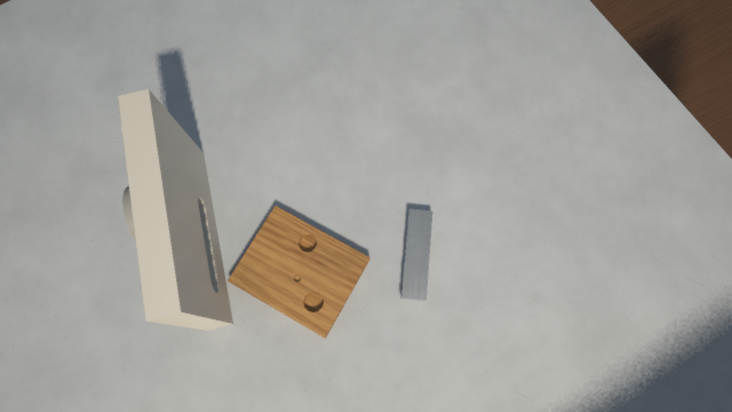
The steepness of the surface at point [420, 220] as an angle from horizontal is 0°.
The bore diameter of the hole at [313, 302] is 19 mm.
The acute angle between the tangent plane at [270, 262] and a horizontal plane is 0°.
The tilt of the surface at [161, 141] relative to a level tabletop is 90°.
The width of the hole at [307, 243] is 18 mm.
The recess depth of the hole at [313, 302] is 8 mm.
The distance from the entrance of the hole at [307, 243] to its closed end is 8 mm.
